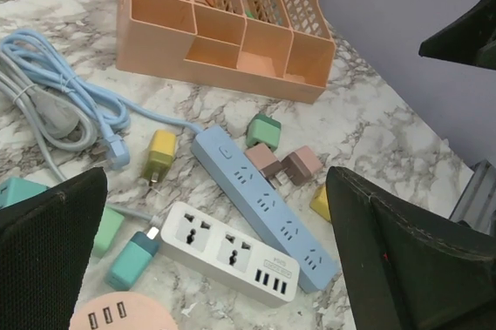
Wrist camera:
- To bring the yellow plug to the blue power strip at <264, 204>, should the robot move it toward the left or the right side of the image?
- Right.
- Is it more than 40cm in a straight line from the gripper's fingertips to the white power strip at <227, 250>? Yes or no?
- No.
- If the yellow plug is your reference, is the white power strip at <227, 250> up or down in this image?
- Down.
